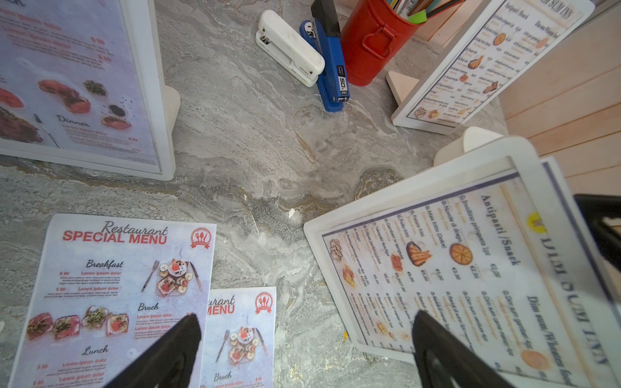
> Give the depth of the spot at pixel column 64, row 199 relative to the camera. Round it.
Maybe 20 centimeters.
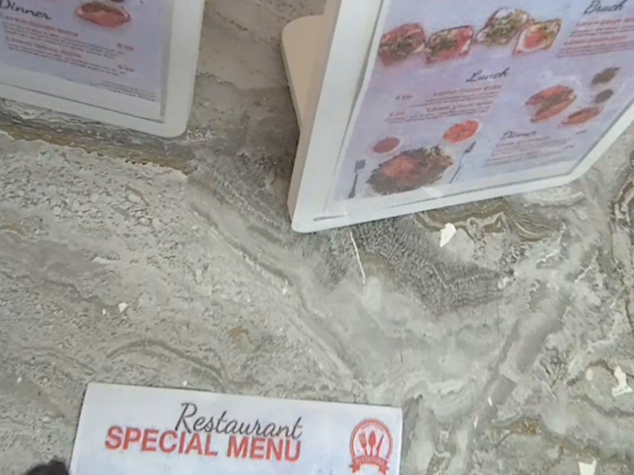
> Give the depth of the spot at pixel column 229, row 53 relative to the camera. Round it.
Maybe 32 centimeters.
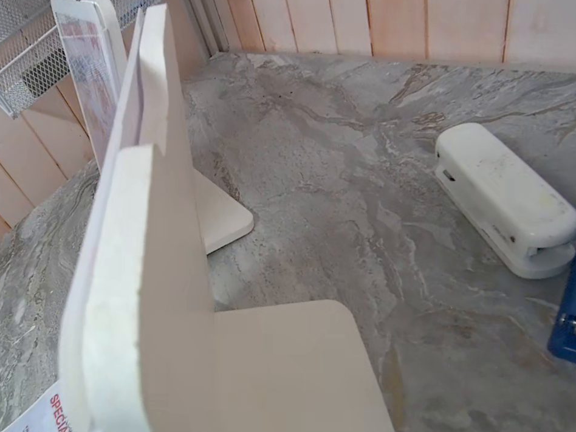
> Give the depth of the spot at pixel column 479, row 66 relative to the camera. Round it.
Maybe 45 centimeters.
